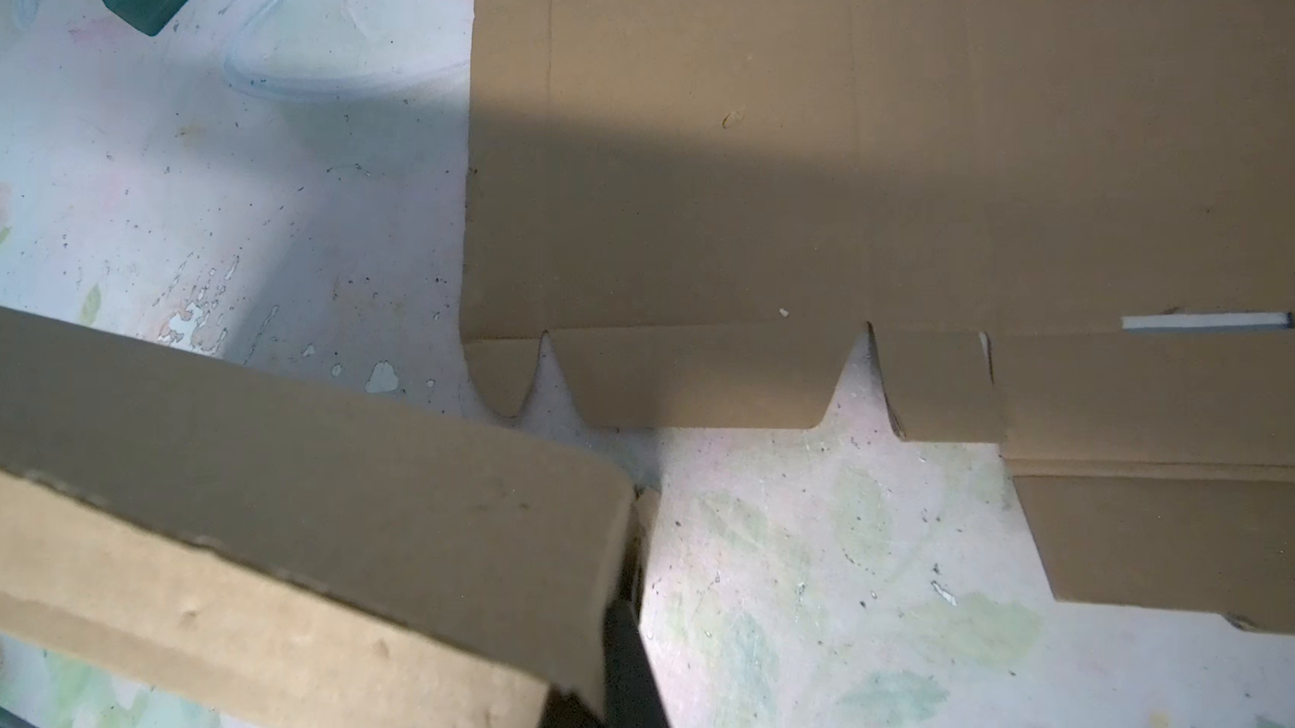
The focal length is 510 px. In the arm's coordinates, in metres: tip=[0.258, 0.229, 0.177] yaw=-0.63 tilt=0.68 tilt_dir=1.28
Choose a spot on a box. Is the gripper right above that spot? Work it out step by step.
Box: pixel (920, 97)
Spot straight below the gripper: (678, 501)
Error right in the image ≈ 0.124 m
Error up in the image ≈ 0.183 m
Image right, in the arm's axes = (cos(yaw), sin(yaw)) = (cos(-0.63), sin(-0.63)) = (0.808, -0.589)
Image up, in the arm's axes = (-sin(yaw), cos(yaw)) = (0.589, 0.808)
Move = error right · image right + error up · image up = 0.124 · (0.808, -0.589) + 0.183 · (0.589, 0.808) = (0.208, 0.075) m
Target = tip + move = (0.258, 0.229) + (0.208, 0.075) = (0.466, 0.304) m
Length of the move = √(0.208² + 0.075²) = 0.221 m
Lined up (within 0.02 m)? 0.221 ≥ 0.02, so no
